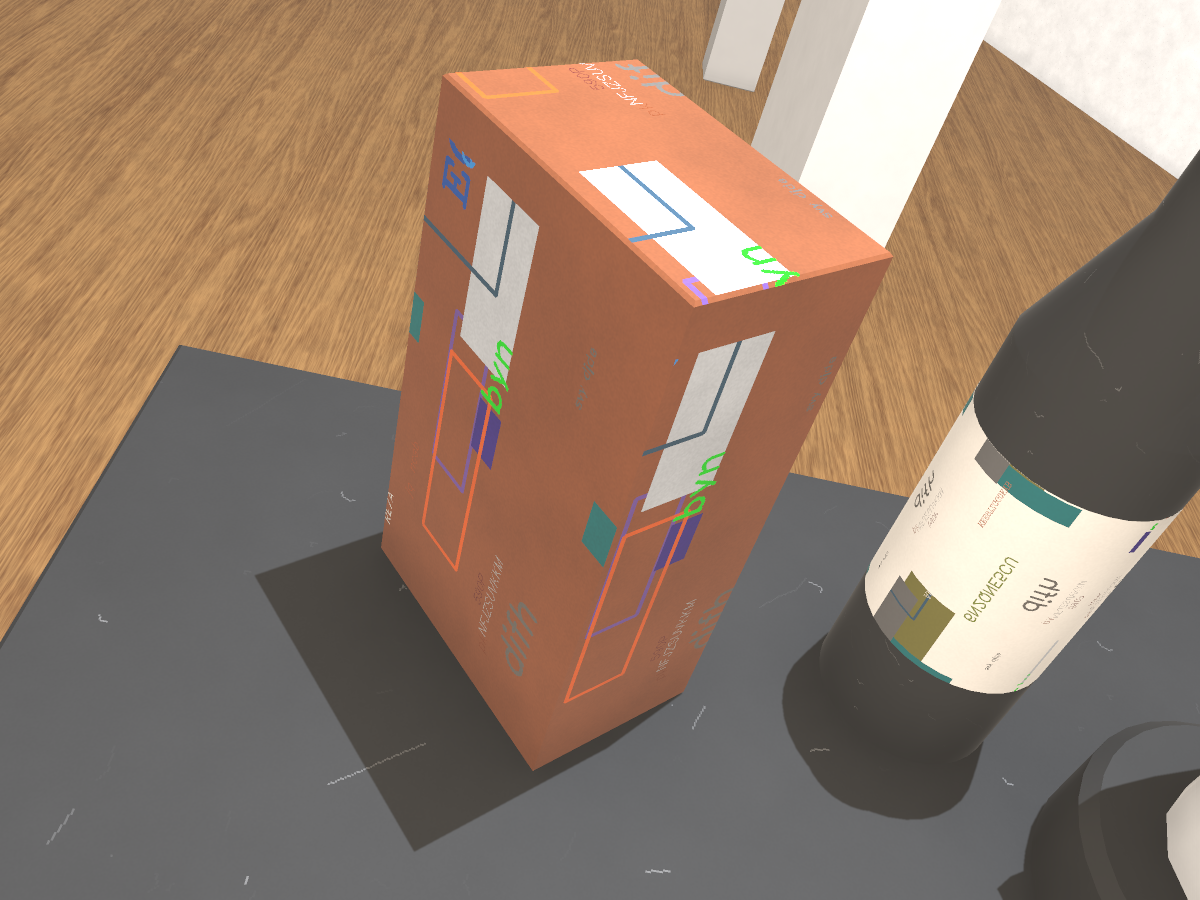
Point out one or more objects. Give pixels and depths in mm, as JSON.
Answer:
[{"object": "box", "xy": [603, 384], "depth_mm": 222}]

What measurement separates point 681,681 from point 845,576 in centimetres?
9.5

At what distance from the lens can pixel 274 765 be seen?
0.937 ft

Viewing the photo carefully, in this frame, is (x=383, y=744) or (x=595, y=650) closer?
(x=595, y=650)

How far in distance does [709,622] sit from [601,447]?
0.319ft

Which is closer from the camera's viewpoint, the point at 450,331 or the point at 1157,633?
the point at 450,331

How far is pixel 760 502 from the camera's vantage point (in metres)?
0.27

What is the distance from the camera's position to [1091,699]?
372 mm

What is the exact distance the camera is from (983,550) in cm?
28.0

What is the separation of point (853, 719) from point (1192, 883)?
10.0 cm

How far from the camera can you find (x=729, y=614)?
1.190 feet

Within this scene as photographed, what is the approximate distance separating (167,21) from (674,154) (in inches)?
108.43

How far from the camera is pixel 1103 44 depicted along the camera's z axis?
11.591 ft

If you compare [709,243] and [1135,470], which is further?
[1135,470]

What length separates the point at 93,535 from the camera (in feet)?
1.07

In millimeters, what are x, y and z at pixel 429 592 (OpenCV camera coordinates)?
(-53, 44, 326)

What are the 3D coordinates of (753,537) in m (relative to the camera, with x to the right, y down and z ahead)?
(0.041, 0.024, 0.283)

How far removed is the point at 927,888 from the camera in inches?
11.93
